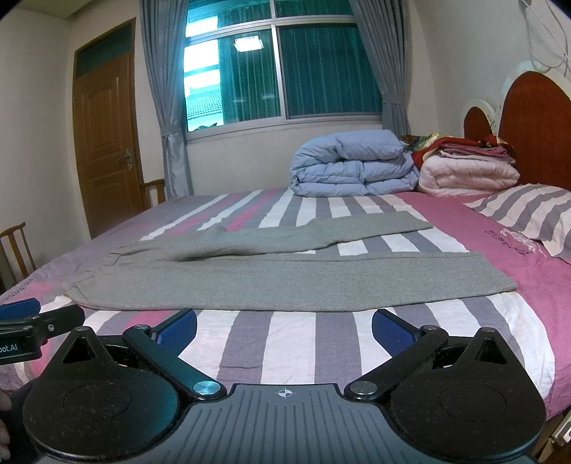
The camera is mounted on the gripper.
farther from lens, the spot at <209, 84> or the spot at <125, 293>: spot at <209, 84>
farthest of the spot at <186, 275> and the spot at <359, 24>: spot at <359, 24>
the spot at <272, 71> observed depth (feet): 5.7
